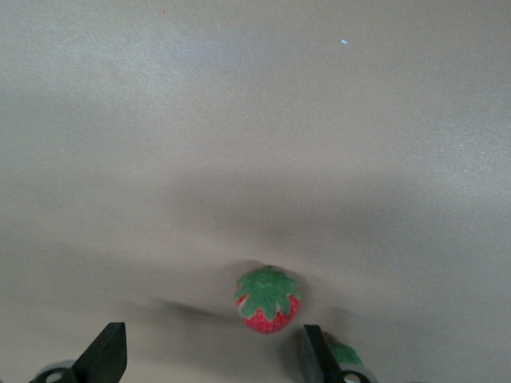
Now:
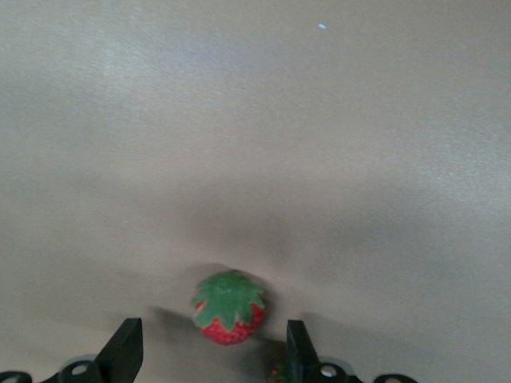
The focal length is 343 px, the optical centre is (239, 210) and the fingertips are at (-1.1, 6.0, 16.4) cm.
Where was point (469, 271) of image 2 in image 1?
[485, 259]
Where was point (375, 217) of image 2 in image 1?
[396, 213]
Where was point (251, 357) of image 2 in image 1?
[288, 343]
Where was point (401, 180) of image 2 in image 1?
[420, 178]
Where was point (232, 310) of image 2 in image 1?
[273, 302]
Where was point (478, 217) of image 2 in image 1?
[492, 209]
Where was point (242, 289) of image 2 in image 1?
[280, 283]
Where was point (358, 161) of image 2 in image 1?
[372, 159]
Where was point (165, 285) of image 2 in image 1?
[207, 281]
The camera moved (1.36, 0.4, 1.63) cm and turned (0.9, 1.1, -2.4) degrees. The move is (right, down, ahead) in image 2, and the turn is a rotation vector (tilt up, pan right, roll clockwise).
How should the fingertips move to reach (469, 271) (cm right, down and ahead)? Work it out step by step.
Match in image 1: (485, 259)
Lens distortion: small
Without the rotation = (485, 259) rotated by (-0.9, -1.1, 2.4) degrees = (473, 274)
Parallax in x = 473 - 469 = 4 px, too small to triangulate
Depth ≈ 15.8 cm
Right of the camera ≈ 10.8 cm
Down from the camera ≈ 2.8 cm
From the fingertips = (right, down, depth) - fingertips = (10.8, 2.8, 15.8) - (-1.1, 6.0, 16.4) = (11.9, -3.2, -0.6) cm
Would the fingertips close on that exact spot? no
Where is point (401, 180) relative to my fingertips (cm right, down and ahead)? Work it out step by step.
Match in image 1: (420, 178)
Lens distortion: small, but there's too little parallax to triangulate reliably
Depth ≈ 15.1 cm
Right of the camera = (x - centre x) * depth / focal length = (401 - 239) * 15.1 / 343 = 7.1 cm
Down from the camera = (y - centre y) * depth / focal length = (180 - 210) * 15.1 / 343 = -1.3 cm
From the fingertips = (right, down, depth) - fingertips = (7.1, -1.3, 15.1) - (-1.1, 6.0, 16.4) = (8.2, -7.3, -1.3) cm
Would the fingertips close on that exact spot? no
